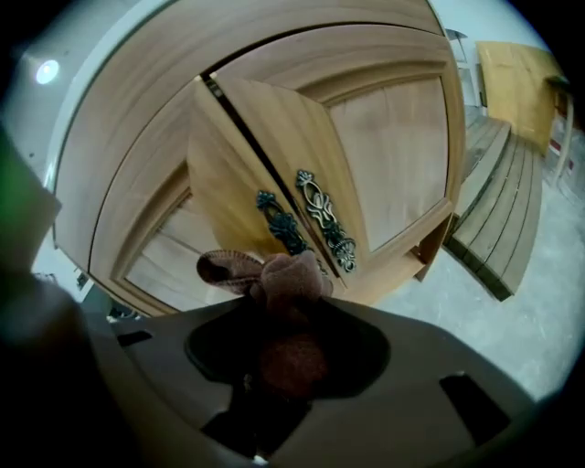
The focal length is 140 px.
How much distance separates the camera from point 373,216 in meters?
0.136

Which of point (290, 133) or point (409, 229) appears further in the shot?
point (409, 229)

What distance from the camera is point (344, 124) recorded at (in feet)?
0.258

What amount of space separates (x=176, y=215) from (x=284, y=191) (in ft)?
0.269

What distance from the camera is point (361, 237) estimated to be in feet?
0.475

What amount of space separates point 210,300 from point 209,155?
0.536ft

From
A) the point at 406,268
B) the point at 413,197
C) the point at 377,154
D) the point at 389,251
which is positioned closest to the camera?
the point at 377,154

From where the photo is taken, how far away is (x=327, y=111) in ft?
0.234

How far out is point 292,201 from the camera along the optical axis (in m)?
0.100

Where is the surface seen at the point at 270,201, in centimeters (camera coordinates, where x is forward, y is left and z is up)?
(9.6, 1.5, 2.1)

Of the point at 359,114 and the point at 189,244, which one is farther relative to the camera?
the point at 189,244

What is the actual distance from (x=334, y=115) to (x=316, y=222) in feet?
0.265

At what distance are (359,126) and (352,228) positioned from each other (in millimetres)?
90

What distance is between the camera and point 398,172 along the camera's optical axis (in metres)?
0.112

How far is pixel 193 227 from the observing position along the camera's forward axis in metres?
0.093

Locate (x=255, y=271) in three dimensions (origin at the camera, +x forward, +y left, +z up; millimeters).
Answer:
(92, 25, -29)

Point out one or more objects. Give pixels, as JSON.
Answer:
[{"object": "bunched brown cloth", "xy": [273, 271]}]

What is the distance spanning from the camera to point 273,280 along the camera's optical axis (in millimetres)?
82
